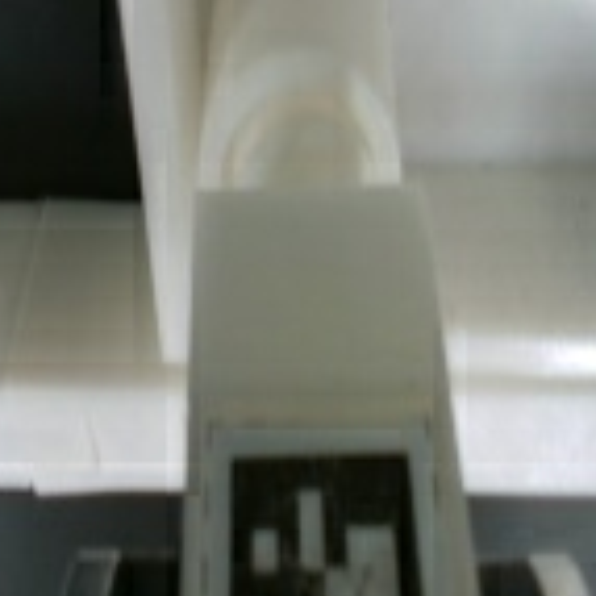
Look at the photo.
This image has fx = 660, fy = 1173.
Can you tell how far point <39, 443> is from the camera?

~13.7 cm

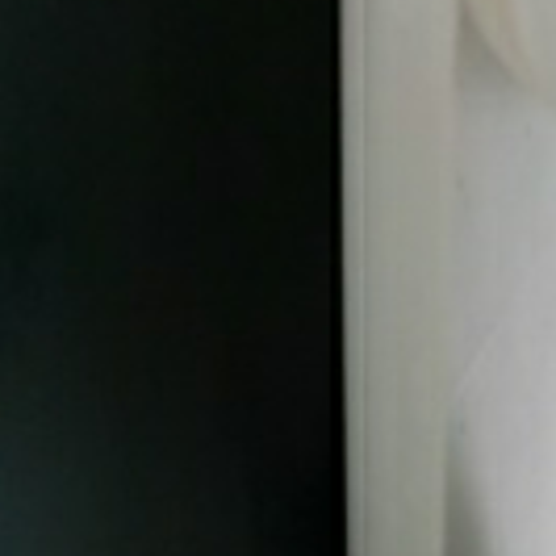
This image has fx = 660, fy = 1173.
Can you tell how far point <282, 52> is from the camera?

~7.3 cm

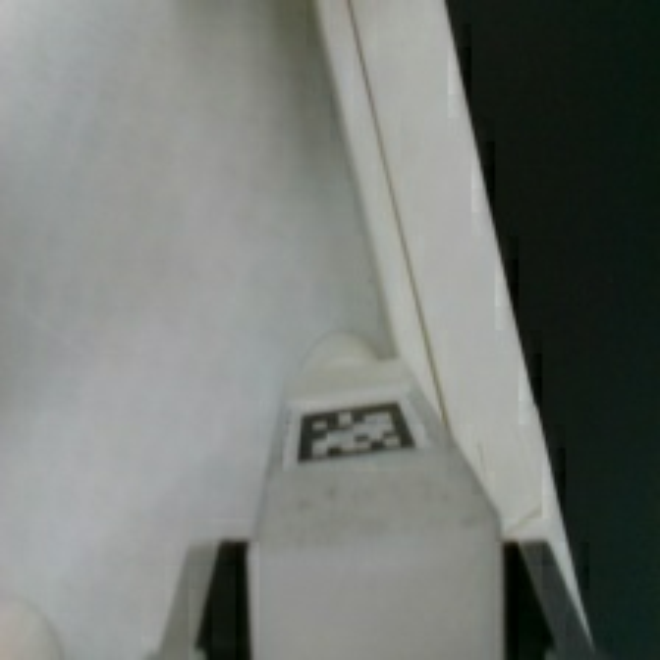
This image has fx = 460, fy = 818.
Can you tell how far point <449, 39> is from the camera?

~11.3 cm

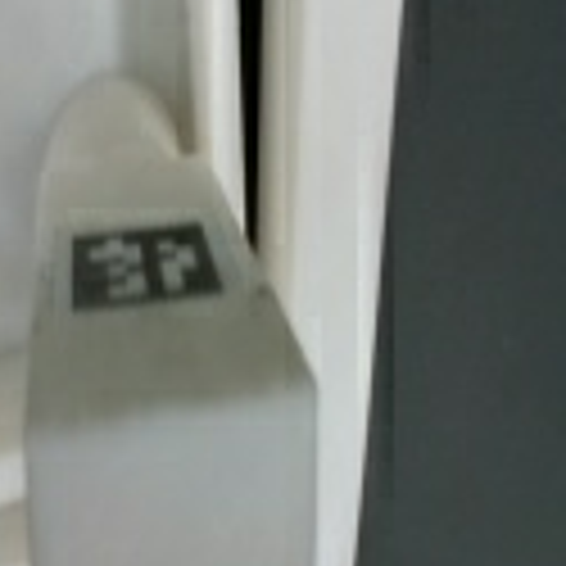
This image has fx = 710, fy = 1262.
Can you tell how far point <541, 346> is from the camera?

~22.3 cm

